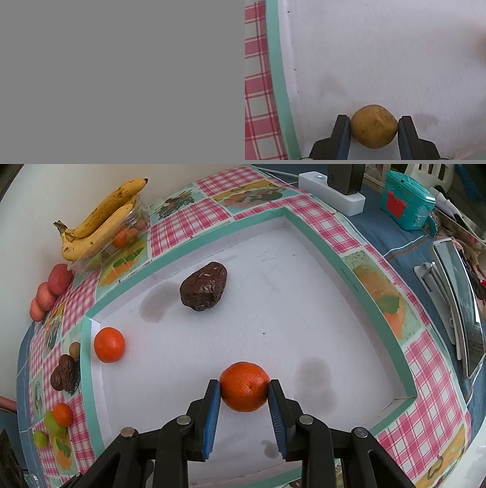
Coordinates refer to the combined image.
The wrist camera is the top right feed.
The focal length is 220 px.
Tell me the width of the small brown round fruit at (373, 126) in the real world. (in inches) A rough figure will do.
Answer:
1 inch
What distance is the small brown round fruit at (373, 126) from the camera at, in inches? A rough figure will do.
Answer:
5 inches
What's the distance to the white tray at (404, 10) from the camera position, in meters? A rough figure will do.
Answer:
0.16 meters
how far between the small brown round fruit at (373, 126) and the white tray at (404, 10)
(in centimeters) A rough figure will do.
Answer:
9 centimeters
